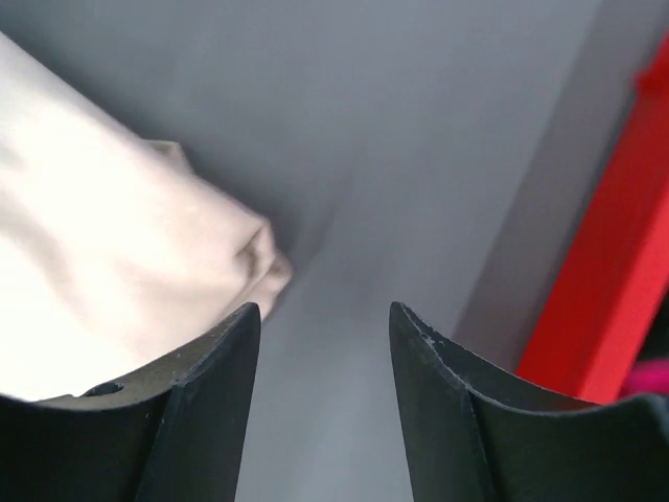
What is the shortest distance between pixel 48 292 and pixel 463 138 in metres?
0.22

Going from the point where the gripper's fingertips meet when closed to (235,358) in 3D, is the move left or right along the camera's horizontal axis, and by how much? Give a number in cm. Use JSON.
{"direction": "left", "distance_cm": 2.3}

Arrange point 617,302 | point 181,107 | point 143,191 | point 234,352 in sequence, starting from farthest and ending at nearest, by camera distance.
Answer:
1. point 181,107
2. point 143,191
3. point 617,302
4. point 234,352

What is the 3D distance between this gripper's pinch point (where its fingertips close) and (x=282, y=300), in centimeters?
7.2

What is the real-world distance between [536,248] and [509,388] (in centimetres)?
16.5

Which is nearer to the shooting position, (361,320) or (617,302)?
(617,302)

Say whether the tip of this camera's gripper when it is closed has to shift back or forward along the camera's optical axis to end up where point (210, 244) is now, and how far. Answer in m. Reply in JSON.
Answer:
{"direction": "forward", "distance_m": 0.029}

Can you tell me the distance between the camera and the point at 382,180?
8.49 inches

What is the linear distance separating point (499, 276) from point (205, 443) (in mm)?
179

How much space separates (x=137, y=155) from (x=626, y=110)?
0.25m

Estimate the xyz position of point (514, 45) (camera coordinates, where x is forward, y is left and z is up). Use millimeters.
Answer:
(215, -96, 111)

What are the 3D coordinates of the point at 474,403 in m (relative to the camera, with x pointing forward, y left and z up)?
(0.066, -0.022, -0.024)

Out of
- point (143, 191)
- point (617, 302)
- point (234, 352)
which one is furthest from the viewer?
point (143, 191)

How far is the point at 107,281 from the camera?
185mm

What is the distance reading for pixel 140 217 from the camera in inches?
7.19

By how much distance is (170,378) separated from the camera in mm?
79

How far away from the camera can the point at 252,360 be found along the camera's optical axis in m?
0.13

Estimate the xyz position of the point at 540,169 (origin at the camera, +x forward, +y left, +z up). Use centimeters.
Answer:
(21.7, -11.0, 4.5)

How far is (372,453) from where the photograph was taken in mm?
219

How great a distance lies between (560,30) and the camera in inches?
8.47

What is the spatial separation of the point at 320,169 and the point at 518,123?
0.356 feet

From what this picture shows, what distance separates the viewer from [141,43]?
0.21 m

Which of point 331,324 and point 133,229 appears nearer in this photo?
point 133,229

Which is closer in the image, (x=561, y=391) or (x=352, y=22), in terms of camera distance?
(x=561, y=391)

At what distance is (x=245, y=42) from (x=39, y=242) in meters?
0.14

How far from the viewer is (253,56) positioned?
211 mm

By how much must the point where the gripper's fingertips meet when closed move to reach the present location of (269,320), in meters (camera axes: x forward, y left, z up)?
(0.067, 0.031, -0.015)
